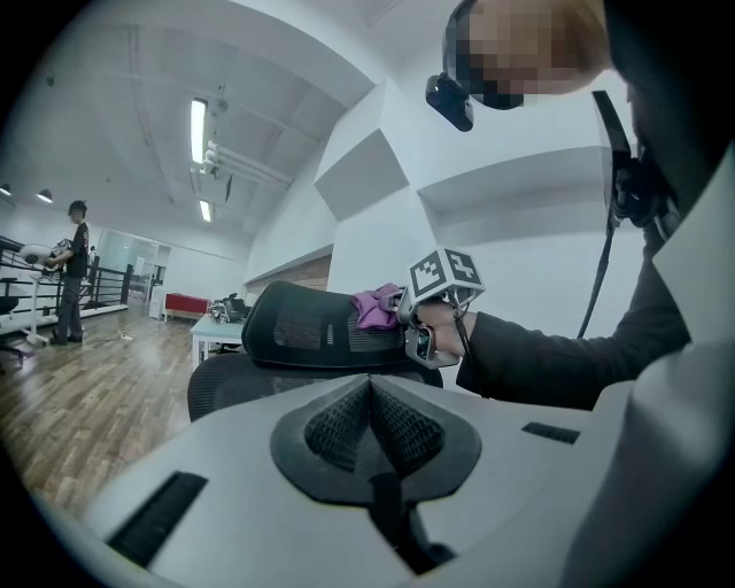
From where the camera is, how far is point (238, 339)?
110.4 cm

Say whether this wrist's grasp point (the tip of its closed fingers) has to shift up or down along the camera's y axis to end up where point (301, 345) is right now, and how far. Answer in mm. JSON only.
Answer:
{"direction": "down", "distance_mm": 46}

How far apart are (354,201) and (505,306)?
66.9 cm

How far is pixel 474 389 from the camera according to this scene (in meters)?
0.196

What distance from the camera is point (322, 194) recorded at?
0.743 m

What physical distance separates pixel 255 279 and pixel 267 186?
180.1 centimetres

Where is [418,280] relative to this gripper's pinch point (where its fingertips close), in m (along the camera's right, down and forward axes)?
(0.066, -0.066, 0.141)

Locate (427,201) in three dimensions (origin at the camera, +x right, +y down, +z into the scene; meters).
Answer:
(0.210, -0.314, 0.564)

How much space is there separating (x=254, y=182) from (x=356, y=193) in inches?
129.07

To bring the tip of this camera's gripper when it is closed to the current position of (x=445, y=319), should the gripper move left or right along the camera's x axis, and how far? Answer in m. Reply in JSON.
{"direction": "right", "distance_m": 0.103}

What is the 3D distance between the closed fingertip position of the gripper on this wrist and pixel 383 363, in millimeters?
277

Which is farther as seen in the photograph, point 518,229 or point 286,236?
point 286,236

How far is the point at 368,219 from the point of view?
0.644m

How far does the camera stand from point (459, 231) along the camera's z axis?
22.13 inches

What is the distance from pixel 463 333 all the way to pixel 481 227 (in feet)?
1.557

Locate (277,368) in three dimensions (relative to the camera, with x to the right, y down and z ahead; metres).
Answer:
(-0.155, 0.134, 0.259)

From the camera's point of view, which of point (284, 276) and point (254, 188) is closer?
point (284, 276)

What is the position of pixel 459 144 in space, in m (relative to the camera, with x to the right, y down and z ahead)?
(0.291, -0.465, 0.419)

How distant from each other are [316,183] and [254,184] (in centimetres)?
311.7

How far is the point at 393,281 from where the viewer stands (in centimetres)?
50.0

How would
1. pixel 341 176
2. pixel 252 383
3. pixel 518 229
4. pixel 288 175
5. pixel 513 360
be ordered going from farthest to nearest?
1. pixel 288 175
2. pixel 341 176
3. pixel 518 229
4. pixel 252 383
5. pixel 513 360

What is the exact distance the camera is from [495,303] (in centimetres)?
44.7

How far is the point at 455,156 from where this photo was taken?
16.92 inches

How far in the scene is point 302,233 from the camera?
1.360m

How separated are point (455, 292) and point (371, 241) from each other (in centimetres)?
43.5

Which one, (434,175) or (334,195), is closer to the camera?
(434,175)

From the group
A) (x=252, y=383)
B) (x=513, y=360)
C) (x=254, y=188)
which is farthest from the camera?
(x=254, y=188)
